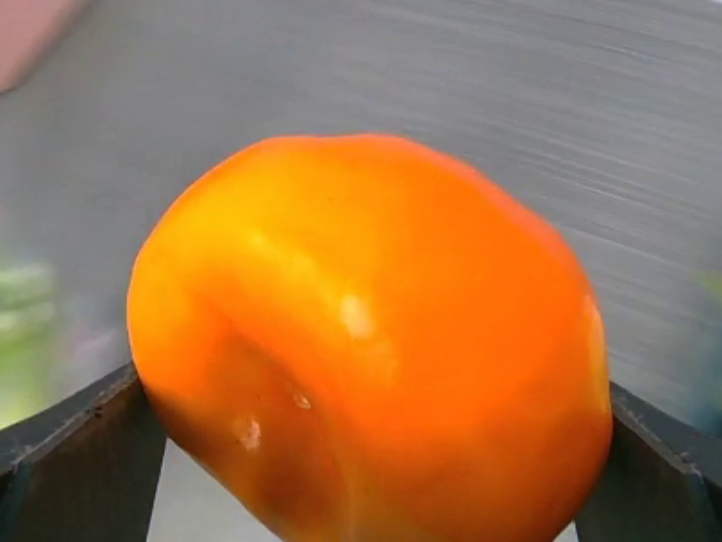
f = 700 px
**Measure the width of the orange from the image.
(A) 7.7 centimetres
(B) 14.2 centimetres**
A

